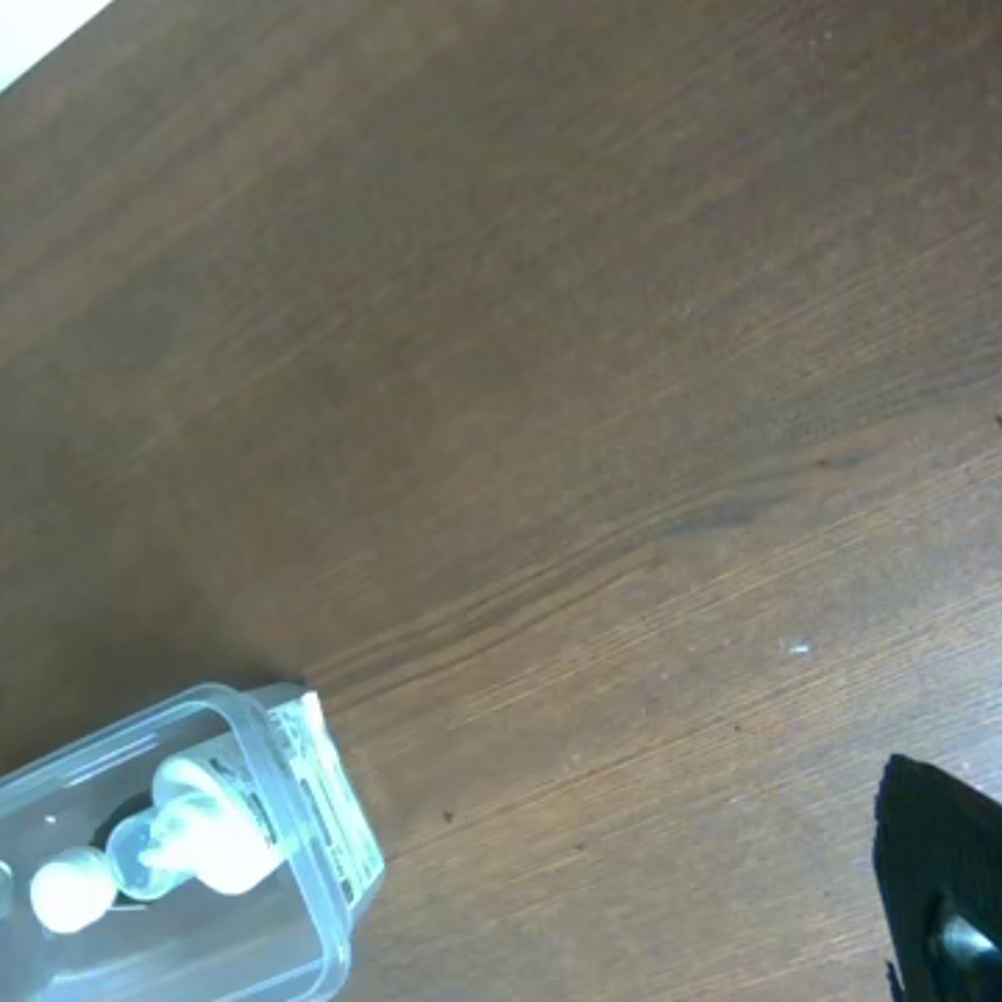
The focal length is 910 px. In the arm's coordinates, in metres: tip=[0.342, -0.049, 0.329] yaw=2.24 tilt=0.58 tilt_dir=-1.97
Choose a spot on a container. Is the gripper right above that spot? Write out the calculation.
Container: pixel (196, 944)
Going straight down, the gripper lands at: (596, 621)
Error right in the image ≈ -0.209 m
Error up in the image ≈ -0.177 m
Image right, in the arm's axes = (cos(yaw), sin(yaw)) = (cos(2.24), sin(2.24)) = (-0.620, 0.784)
Image up, in the arm's axes = (-sin(yaw), cos(yaw)) = (-0.784, -0.620)
Move = error right · image right + error up · image up = -0.209 · (-0.620, 0.784) + (-0.177) · (-0.784, -0.620) = (0.268, -0.054) m
Target = tip + move = (0.342, -0.049) + (0.268, -0.054) = (0.610, -0.103) m
Distance to move = √(0.268² + (-0.054)²) = 0.273 m
Lined up (within 0.02 m)? 0.273 ≥ 0.02, so no
